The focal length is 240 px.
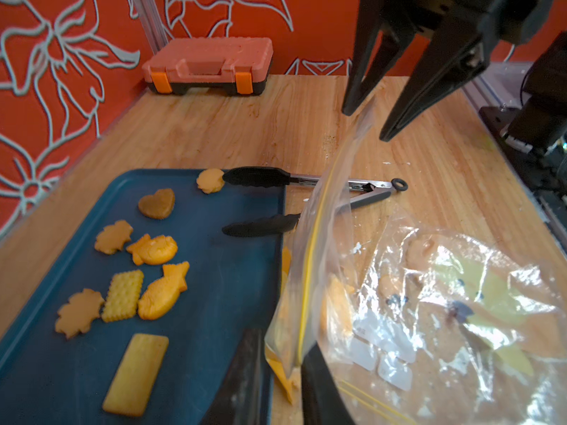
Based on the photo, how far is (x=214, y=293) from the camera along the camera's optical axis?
26.1cm

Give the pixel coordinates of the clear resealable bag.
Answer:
(320, 235)

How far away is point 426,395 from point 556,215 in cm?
29.3

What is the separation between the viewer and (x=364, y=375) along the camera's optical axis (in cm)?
21.8

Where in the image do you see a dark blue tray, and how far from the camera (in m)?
(224,279), 0.270 m

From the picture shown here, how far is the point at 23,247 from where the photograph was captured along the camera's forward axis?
31.1 cm

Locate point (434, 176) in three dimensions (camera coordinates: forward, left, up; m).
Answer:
(0.360, -0.228, 0.052)

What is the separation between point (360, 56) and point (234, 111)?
0.375m

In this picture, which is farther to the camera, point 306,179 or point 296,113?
point 296,113

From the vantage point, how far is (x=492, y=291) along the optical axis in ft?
0.839

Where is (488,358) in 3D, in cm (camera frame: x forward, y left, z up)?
(22.1, -18.5, -12.3)

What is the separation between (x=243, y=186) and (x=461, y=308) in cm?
29.3

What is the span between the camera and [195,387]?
21.2cm

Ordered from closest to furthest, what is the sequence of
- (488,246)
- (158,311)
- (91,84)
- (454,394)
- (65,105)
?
1. (454,394)
2. (158,311)
3. (488,246)
4. (65,105)
5. (91,84)

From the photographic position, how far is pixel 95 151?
428 mm

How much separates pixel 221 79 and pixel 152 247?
1.254 feet

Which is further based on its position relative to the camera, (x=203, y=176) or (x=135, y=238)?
(x=203, y=176)

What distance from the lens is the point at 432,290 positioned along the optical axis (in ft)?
0.851

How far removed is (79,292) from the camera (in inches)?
10.55
